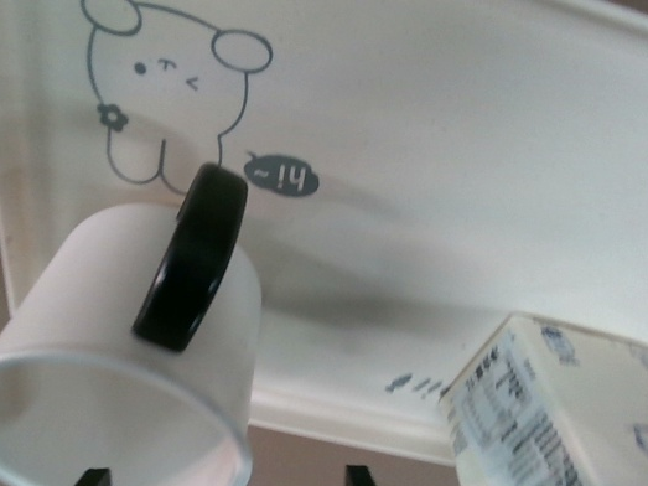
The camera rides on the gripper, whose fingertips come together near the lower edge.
**Question:** Is the white cup seen at <71, 393> left or right of the robot hand?
**Answer:** Left.

**Question:** How far forward along the gripper's axis does the white cup seen at <71, 393> sit relative to the gripper's fingertips?
**Answer:** ~1.5 inches.

**Question:** What is the vertical displacement of the white cup seen at <71, 393> from the gripper axis in the tool frame?
**Answer:** 0.8 inches up.

